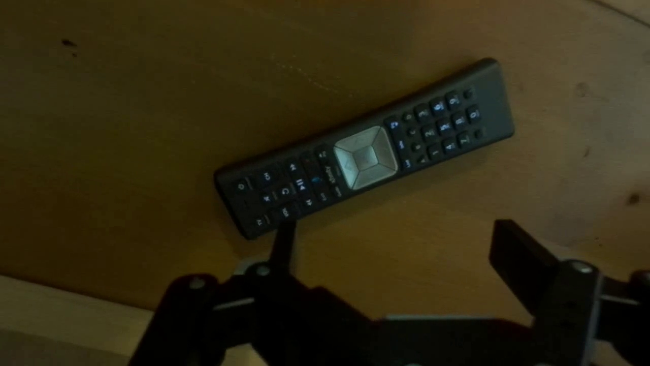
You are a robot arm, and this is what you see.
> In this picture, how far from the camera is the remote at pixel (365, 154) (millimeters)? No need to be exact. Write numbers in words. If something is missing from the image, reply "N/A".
two hundred thirty-one millimetres
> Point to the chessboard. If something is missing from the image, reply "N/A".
N/A
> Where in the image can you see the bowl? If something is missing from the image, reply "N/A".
N/A
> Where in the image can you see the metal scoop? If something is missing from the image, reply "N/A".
N/A
